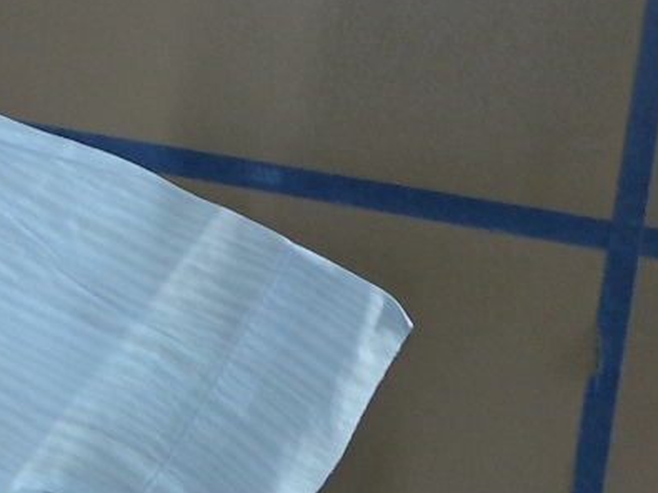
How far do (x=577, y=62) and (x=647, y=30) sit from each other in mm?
25

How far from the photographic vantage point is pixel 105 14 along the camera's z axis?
0.874ft

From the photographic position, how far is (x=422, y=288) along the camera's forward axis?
0.857 feet

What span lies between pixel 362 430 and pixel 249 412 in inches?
1.50

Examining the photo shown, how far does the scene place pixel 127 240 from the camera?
263 mm

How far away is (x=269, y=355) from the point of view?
259 millimetres

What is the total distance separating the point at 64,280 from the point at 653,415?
201 mm

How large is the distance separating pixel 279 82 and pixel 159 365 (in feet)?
0.35

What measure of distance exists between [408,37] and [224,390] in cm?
13.5

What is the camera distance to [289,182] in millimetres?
263

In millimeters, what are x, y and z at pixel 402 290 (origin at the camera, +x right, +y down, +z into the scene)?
(24, 15, 262)

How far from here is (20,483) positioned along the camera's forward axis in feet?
0.86

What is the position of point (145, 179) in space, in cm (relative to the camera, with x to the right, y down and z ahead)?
(-6.4, -2.3, 26.4)

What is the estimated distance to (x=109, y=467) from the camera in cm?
26.1

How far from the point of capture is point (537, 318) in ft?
0.85

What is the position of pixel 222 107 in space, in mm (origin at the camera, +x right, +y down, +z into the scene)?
(-37, -48, 264)

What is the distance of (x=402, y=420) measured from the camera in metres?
0.26

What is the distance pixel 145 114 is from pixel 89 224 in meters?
0.04
